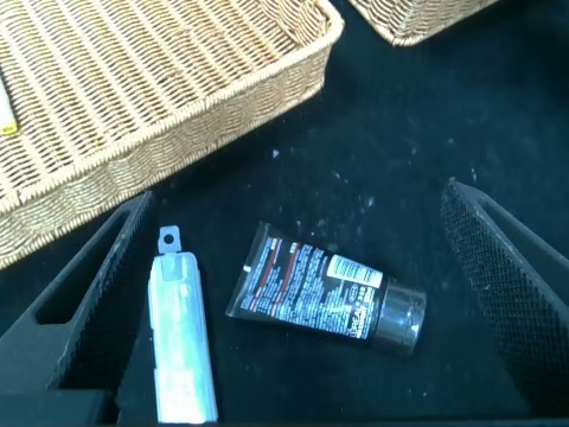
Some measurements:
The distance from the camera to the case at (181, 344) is 25.5 centimeters.
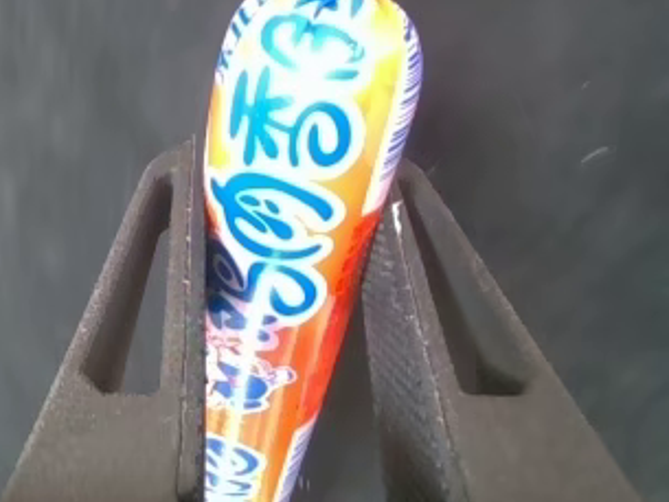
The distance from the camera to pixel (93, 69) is 17.5 centimeters.
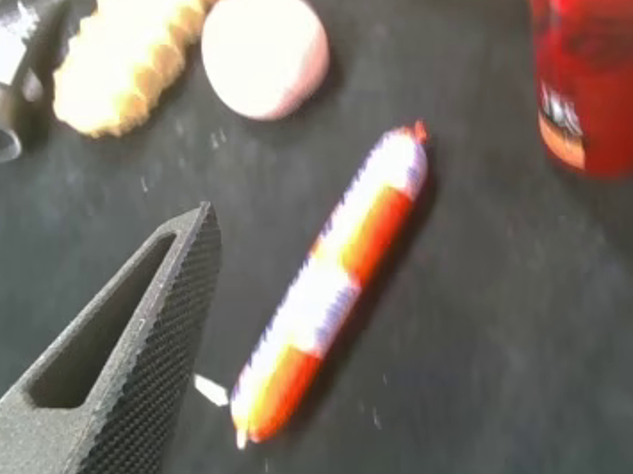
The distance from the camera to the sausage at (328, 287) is 28.0 centimeters.
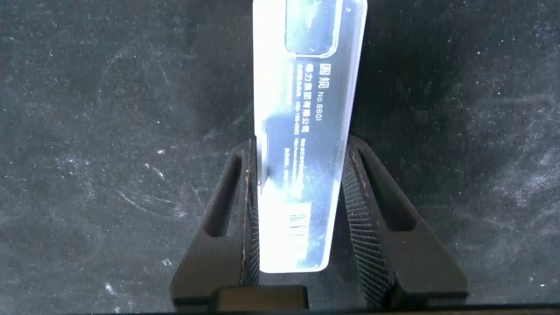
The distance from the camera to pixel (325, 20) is 8.5 centimeters.
